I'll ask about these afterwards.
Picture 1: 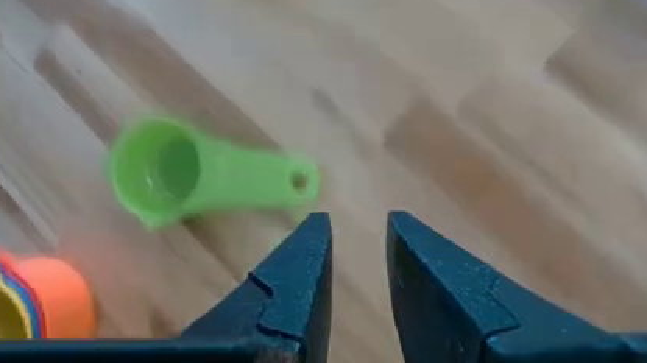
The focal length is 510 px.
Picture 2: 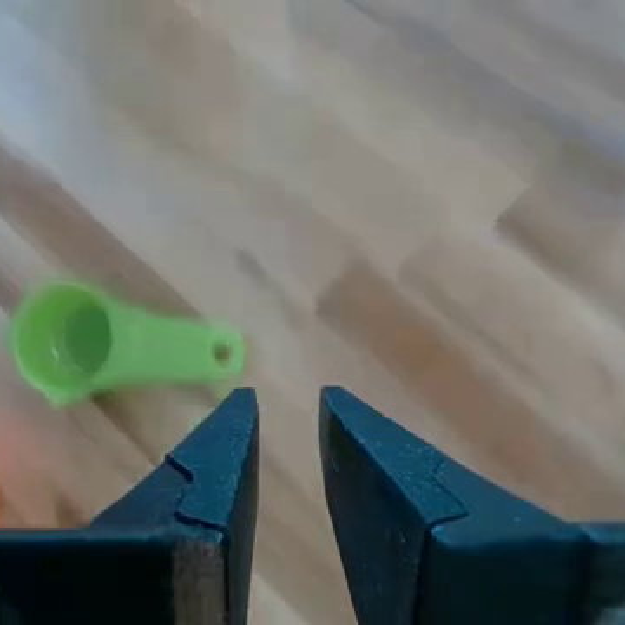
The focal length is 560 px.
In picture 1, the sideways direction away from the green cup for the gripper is right.
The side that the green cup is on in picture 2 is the left.
